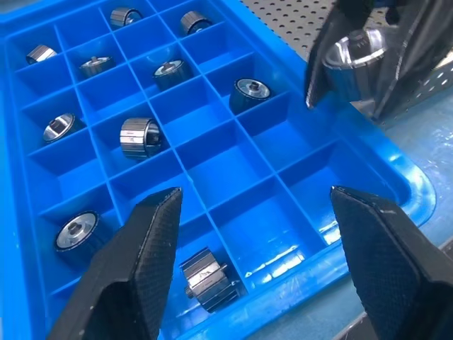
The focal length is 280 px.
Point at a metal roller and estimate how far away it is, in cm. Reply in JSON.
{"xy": [140, 138], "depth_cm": 21.8}
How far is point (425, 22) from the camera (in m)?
0.108
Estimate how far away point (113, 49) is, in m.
0.289
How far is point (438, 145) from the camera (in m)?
0.225
